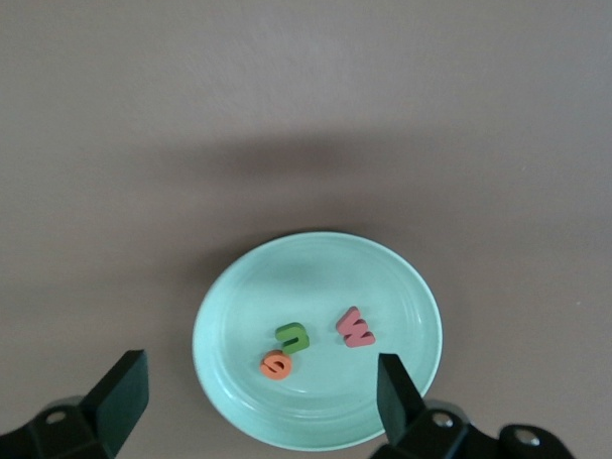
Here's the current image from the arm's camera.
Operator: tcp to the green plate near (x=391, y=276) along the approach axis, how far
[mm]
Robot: 150
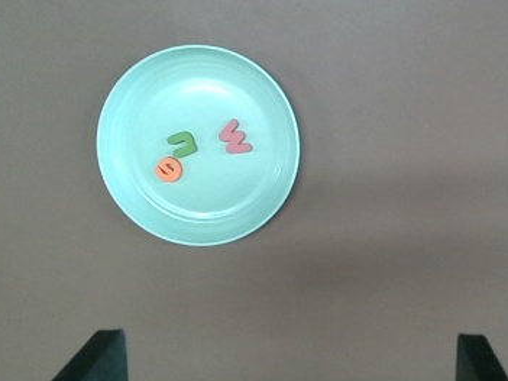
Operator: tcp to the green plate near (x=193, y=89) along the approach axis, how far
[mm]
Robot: 408
